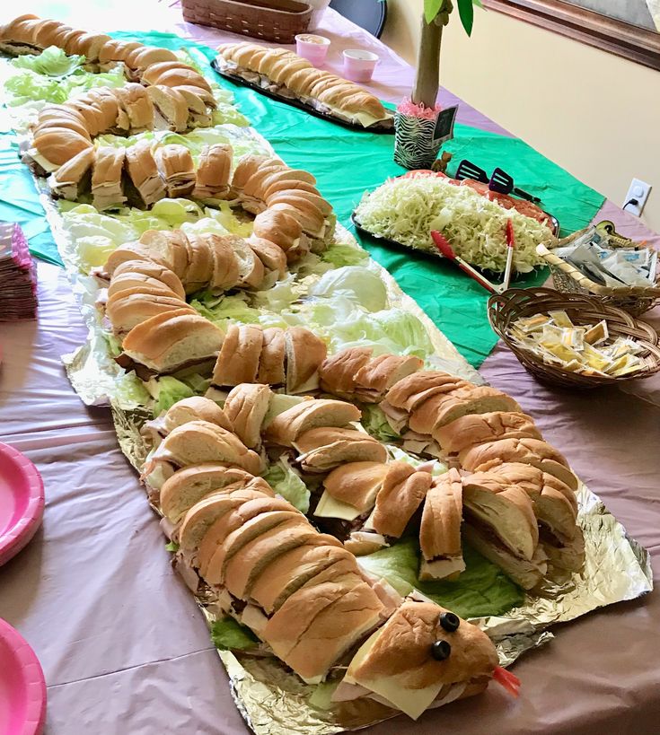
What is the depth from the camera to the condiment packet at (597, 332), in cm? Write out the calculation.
Edges: (584, 340), (607, 328)
Actual size across the line of sight ≈ 5.5 cm
Size in the image = √((607 - 584)² + (340 - 328)²) = 26 px
Focal length ≈ 740 px
Distance = focal length · actual size / size in the image = 740 · 5.5 / 26 = 156.5 cm
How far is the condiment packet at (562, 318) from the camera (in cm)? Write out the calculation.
Edges: (548, 313), (573, 325)
Actual size across the line of sight ≈ 6.1 cm
Size in the image = √((573 - 548)² + (325 - 313)²) = 28 px
Distance = focal length · actual size / size in the image = 740 · 6.1 / 28 = 161.2 cm
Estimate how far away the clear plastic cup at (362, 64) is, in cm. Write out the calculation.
Edges: (342, 59), (378, 59)
Actual size across the line of sight ≈ 15.3 cm
Size in the image = 378 - 342 = 36 px
Distance = focal length · actual size / size in the image = 740 · 15.3 / 36 = 314.5 cm
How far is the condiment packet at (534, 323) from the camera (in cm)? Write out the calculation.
Edges: (514, 328), (550, 318)
Actual size across the line of sight ≈ 8.1 cm
Size in the image = √((550 - 514)² + (328 - 318)²) = 37 px
Distance = focal length · actual size / size in the image = 740 · 8.1 / 37 = 162.0 cm
